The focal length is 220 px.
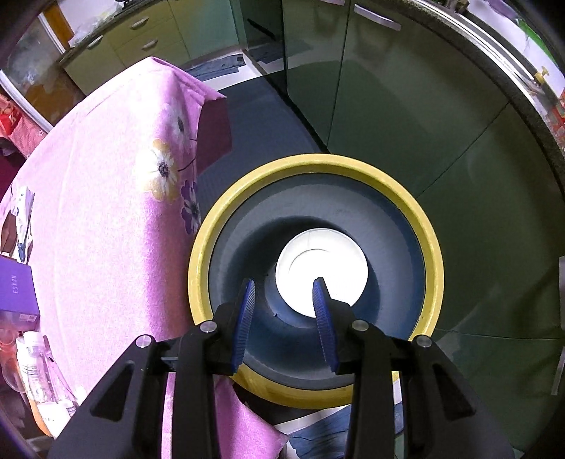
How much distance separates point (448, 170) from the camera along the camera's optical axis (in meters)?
0.331

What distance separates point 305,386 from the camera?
158 millimetres

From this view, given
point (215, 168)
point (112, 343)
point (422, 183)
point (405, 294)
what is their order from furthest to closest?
1. point (215, 168)
2. point (422, 183)
3. point (405, 294)
4. point (112, 343)

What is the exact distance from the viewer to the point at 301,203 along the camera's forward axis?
0.721 feet

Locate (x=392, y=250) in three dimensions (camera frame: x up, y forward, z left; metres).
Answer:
(-0.018, 0.207, -0.118)

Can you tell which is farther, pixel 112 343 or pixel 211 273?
pixel 211 273

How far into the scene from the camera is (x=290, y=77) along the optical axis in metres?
0.840

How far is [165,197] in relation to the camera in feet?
0.561

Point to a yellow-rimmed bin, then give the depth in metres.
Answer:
(417, 211), 0.187 metres

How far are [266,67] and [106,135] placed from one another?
1.255m

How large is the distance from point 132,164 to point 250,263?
0.156 meters

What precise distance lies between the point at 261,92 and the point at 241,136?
384 millimetres

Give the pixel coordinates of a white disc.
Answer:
(332, 261)

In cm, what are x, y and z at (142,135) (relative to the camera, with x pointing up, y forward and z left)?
(9.9, 17.1, 14.0)

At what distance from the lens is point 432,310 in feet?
0.527

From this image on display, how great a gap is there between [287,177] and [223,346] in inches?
6.85

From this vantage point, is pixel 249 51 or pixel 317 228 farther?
pixel 249 51

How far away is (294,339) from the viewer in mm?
189

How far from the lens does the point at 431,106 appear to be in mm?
291
